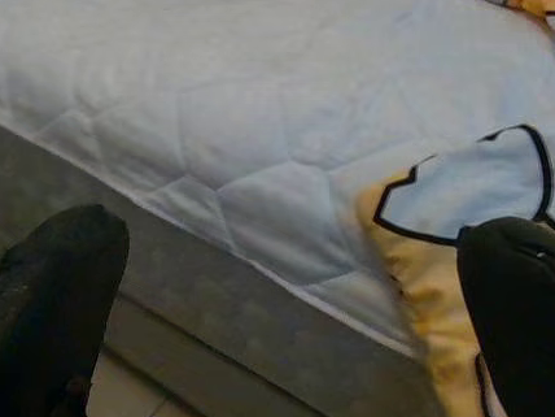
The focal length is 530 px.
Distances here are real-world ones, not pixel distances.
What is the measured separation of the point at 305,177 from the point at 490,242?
332 mm

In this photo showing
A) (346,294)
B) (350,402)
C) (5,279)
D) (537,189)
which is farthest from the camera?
(350,402)

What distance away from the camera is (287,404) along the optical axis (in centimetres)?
55.8

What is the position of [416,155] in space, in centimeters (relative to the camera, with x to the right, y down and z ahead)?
(10.3, -3.9, 39.8)

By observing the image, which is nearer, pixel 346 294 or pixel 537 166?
pixel 537 166

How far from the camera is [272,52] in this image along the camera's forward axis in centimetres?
53.4

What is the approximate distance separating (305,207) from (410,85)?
148 millimetres

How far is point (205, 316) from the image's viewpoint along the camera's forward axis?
0.548 meters

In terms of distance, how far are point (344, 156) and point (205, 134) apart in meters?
0.127

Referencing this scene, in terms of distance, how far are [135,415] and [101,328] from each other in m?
0.875

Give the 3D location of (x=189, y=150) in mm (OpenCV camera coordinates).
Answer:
(-78, -51, 467)

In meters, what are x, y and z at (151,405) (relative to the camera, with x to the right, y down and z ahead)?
(-0.211, 0.329, 0.882)

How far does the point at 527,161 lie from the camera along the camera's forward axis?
13.52 inches

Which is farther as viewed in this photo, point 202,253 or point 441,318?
point 202,253

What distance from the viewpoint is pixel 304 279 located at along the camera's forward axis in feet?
1.392

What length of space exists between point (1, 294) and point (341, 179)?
0.355m

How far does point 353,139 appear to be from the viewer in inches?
16.74

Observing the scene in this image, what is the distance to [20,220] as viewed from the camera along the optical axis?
29.14 inches

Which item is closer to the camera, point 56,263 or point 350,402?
point 56,263

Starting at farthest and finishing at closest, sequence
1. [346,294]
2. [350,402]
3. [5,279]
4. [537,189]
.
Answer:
[350,402], [346,294], [537,189], [5,279]

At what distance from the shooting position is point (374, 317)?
395mm

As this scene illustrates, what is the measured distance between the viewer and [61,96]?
1.814 feet

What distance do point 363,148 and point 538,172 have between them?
0.126 meters
